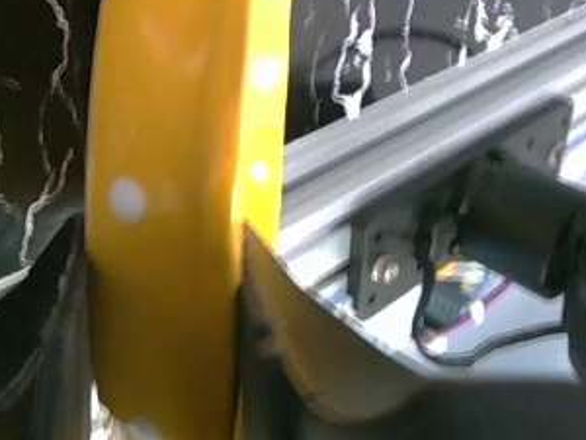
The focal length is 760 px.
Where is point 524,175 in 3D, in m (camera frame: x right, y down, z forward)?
(0.123, -0.025, 0.430)

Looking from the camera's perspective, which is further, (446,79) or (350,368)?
(446,79)

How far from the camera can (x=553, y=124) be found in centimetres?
49.0

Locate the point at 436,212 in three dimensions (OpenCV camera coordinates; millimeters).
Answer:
(76, -5, 427)

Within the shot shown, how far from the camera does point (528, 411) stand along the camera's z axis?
0.117 ft

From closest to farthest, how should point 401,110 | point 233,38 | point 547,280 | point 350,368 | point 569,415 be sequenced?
point 569,415 → point 350,368 → point 233,38 → point 401,110 → point 547,280

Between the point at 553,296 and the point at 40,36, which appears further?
the point at 553,296

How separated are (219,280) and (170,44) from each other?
1.39 inches

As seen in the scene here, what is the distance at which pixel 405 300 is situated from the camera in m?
0.468

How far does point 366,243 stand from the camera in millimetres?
392

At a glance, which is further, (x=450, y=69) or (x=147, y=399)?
(x=450, y=69)

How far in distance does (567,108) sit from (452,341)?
165 mm

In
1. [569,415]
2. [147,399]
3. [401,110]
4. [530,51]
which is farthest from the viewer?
[530,51]

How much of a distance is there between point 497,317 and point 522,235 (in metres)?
0.144

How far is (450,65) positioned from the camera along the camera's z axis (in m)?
0.396

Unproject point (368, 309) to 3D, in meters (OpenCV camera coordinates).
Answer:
(0.038, 0.047, 0.423)

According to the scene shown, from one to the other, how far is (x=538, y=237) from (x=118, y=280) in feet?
1.080

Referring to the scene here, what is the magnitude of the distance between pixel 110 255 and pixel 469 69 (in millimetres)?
332

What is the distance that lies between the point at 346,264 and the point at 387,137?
0.069 meters

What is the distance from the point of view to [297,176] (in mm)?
348

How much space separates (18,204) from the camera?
0.782 ft

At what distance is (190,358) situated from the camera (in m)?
0.118

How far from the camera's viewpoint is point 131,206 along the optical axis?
4.49 inches
